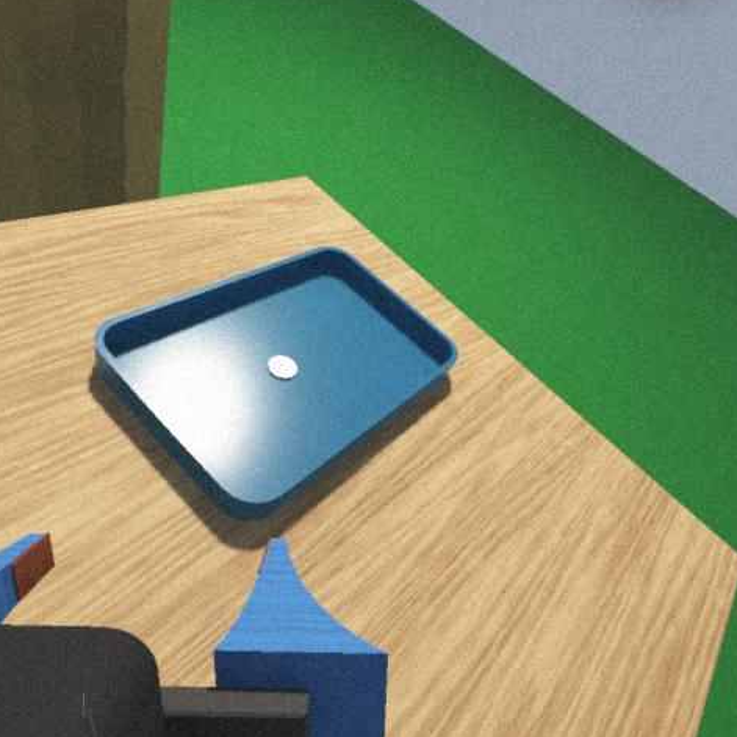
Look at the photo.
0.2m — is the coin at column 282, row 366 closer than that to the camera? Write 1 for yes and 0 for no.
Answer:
0
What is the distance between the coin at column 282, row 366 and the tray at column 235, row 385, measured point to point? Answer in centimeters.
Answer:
about 4.0cm
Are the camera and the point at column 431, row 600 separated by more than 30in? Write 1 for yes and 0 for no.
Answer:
0
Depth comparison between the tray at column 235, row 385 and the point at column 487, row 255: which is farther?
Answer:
the point at column 487, row 255
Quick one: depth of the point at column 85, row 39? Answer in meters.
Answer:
about 0.617m
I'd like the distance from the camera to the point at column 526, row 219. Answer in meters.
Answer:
about 2.411m
